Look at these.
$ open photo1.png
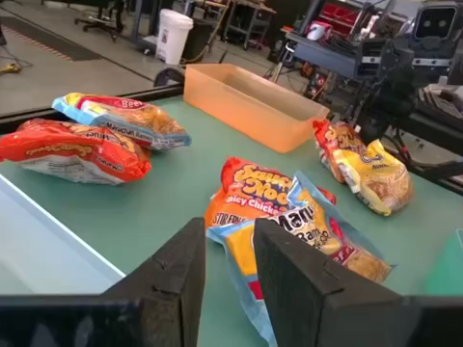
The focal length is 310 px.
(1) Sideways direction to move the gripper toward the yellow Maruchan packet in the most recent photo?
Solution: right
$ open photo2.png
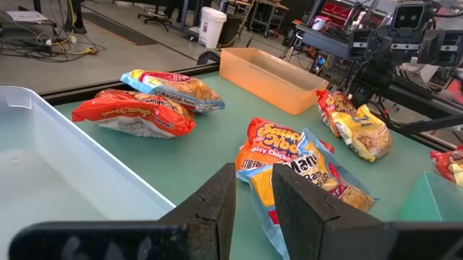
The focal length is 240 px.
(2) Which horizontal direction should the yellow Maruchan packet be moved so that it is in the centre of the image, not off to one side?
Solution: left
